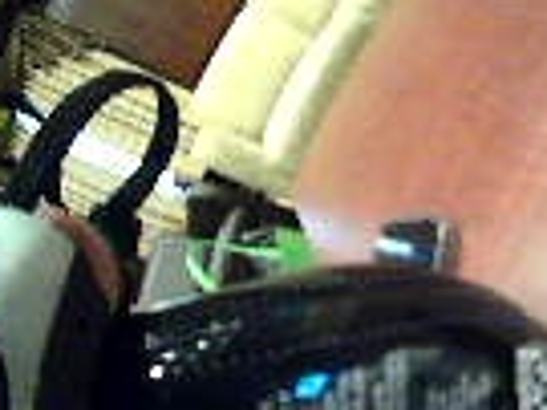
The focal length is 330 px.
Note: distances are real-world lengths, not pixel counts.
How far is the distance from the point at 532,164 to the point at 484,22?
17.4 cm

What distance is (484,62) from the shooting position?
0.20 metres

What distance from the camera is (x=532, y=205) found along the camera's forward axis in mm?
120

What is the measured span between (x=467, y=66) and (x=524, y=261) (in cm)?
17.5

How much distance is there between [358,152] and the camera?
34.1 cm

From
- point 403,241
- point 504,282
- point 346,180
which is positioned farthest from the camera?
point 346,180

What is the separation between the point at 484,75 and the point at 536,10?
69mm

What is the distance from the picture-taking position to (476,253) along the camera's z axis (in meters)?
0.15

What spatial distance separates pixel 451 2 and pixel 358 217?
10.59 inches

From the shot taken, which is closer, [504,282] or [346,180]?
[504,282]

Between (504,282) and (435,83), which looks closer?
(504,282)

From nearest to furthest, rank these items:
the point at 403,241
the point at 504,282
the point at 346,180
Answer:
the point at 504,282
the point at 403,241
the point at 346,180

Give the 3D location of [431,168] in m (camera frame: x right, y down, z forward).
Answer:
(0.108, -0.026, 0.210)

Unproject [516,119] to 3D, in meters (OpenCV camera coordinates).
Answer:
(0.133, -0.050, 0.148)

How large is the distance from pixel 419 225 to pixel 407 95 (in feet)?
0.53

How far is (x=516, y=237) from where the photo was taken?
0.12 metres

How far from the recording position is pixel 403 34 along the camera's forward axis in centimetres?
38.4

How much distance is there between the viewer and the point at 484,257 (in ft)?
0.46

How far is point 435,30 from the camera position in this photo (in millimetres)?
298

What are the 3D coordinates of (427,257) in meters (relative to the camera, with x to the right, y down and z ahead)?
(0.083, 0.030, 0.169)

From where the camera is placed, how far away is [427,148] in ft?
0.74

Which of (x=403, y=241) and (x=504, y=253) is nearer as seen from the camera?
(x=504, y=253)

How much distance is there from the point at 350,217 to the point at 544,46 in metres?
0.21
